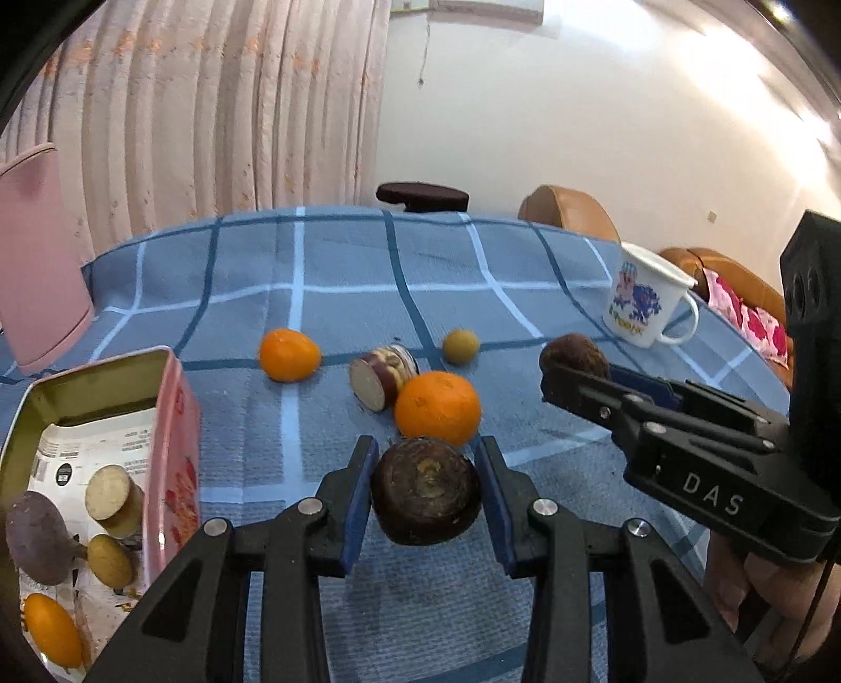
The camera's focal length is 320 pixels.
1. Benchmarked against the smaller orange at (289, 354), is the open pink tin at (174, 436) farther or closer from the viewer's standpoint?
closer
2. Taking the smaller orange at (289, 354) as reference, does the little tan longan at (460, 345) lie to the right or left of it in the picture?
right
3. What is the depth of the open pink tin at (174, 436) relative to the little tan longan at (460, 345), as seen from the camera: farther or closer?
closer
